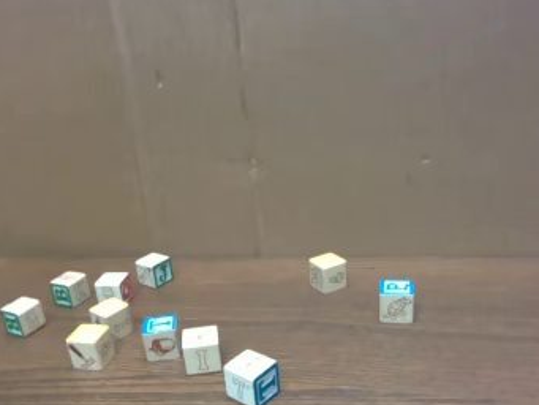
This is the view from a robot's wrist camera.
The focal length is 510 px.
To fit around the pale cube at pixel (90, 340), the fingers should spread 42 mm.
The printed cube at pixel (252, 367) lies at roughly 390 mm from the camera.
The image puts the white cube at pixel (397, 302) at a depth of 466 mm.
